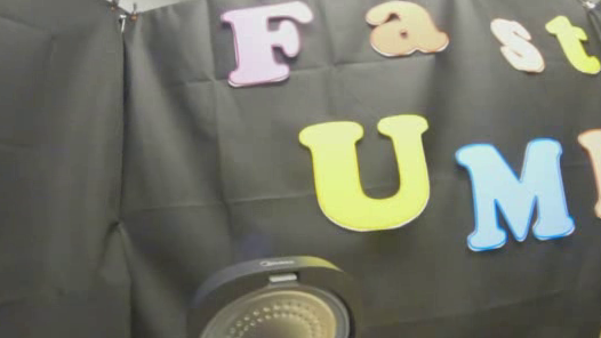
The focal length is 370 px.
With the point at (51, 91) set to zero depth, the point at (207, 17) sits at 36.8 centimeters.
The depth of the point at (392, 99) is 101.7 centimeters.
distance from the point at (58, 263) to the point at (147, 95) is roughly 67.0 centimeters
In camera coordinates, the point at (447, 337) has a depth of 82.0 centimeters.
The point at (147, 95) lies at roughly 109.7 centimeters from the camera.
